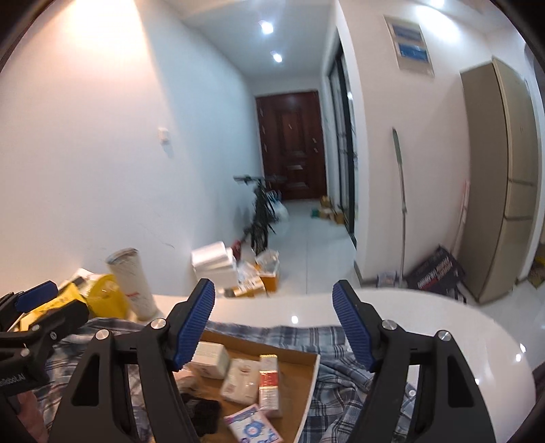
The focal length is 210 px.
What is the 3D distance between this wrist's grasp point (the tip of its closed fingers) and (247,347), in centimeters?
24.8

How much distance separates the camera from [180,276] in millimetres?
1280

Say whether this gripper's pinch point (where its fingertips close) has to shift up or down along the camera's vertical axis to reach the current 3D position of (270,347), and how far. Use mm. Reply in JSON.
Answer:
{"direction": "down", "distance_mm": 151}

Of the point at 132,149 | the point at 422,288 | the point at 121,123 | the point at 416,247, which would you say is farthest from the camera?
the point at 416,247

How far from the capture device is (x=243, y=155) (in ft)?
9.120

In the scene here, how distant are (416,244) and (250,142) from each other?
2762 millimetres

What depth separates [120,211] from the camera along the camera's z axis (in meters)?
0.807

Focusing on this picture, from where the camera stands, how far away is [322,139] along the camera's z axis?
11.928 ft

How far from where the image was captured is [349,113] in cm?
195.6

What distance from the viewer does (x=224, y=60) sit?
199.4cm

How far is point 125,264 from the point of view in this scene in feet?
1.190

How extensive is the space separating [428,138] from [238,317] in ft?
5.099

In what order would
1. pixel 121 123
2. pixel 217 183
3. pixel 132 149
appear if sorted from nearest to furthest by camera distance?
pixel 121 123 < pixel 132 149 < pixel 217 183

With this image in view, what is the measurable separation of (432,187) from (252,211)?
2467mm

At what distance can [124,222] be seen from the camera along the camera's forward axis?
0.828m

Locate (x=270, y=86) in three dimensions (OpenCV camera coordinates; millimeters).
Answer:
(-11, -2692, 3350)

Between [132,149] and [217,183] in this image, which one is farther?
[217,183]

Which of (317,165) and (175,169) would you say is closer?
(175,169)

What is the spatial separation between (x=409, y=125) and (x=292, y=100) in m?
2.984

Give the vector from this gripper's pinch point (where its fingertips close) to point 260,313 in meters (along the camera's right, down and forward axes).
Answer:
(-0.026, 0.153, 0.308)

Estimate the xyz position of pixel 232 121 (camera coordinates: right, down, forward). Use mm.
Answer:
(-489, -1325, 2356)

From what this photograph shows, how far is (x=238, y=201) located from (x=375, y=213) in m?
1.695

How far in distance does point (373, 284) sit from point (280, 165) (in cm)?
302.3

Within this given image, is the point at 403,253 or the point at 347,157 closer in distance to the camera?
the point at 403,253

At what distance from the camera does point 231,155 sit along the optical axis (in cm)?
233.3

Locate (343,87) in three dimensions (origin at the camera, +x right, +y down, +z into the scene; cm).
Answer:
(80.6, -158.3, 187.0)

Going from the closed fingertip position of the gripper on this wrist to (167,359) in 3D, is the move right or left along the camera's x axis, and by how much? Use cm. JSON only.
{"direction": "left", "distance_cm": 3.7}
